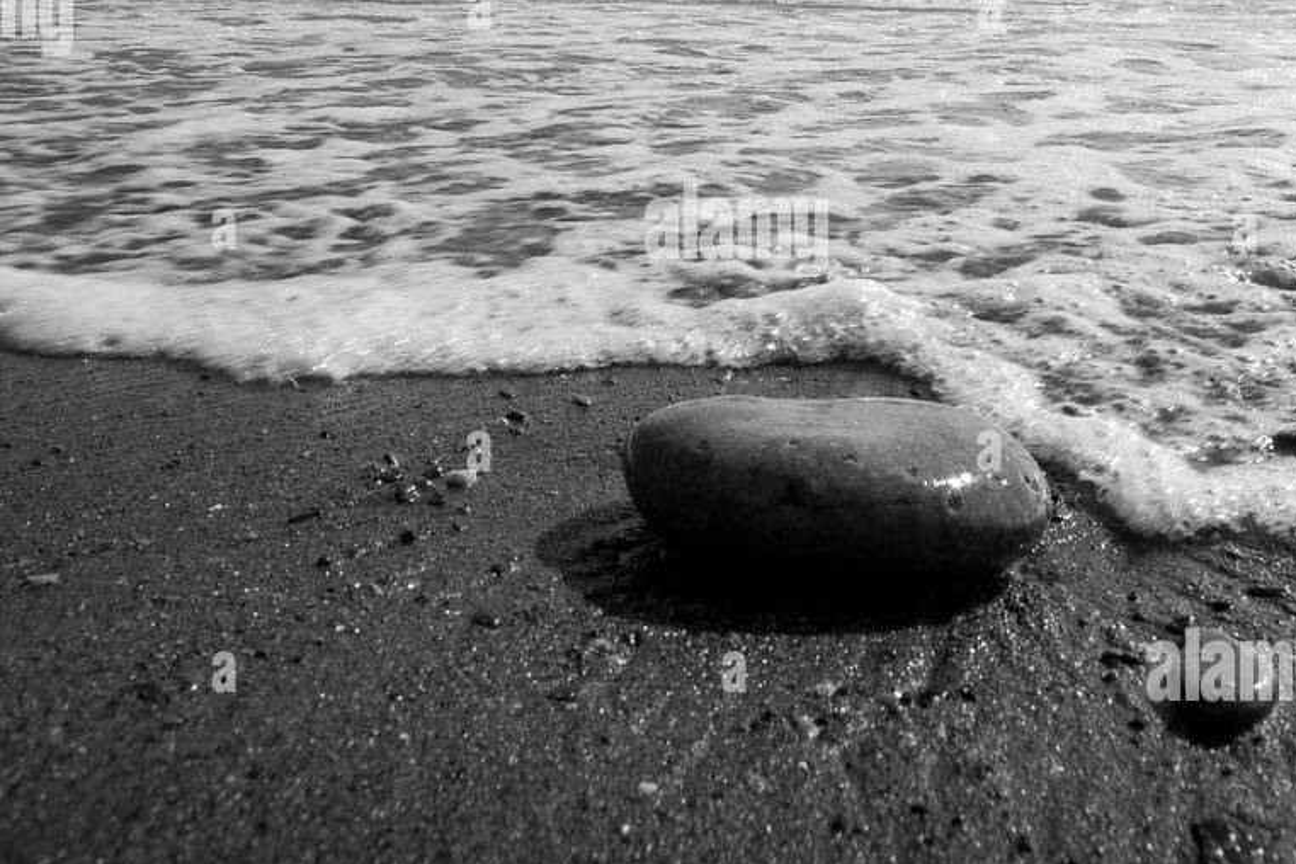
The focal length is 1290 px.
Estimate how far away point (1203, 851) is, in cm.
41.3
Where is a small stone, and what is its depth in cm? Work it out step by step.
Pixel: (837, 485)
Endpoints: (625, 466), (1046, 504)
Size in the image = √((1046 − 625)² + (504 − 466)²) = 423 px
Real size ≈ 17.0 cm
Depth = focal length × real size ÷ size in the image = 1290 × 17.0 ÷ 423 = 51.8 cm
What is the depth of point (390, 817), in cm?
42.0
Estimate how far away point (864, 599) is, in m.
0.515
